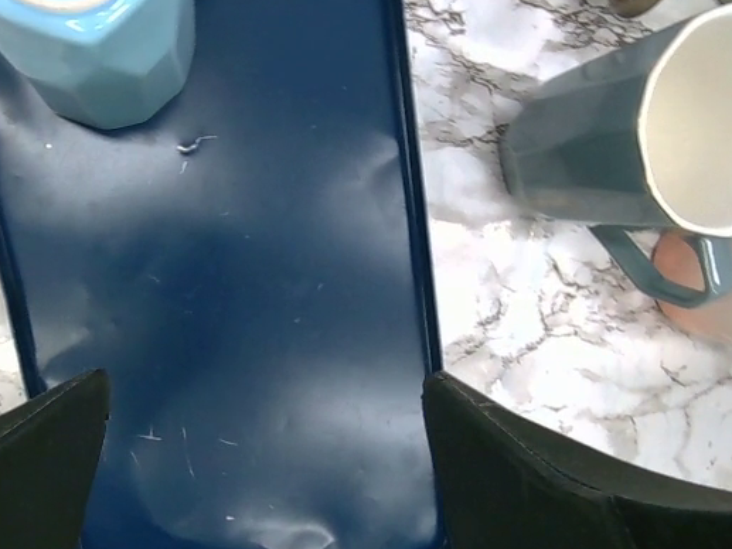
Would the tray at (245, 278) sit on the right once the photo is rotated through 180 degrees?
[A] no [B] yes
[B] yes
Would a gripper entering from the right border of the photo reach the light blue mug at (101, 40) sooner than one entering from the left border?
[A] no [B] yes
[A] no
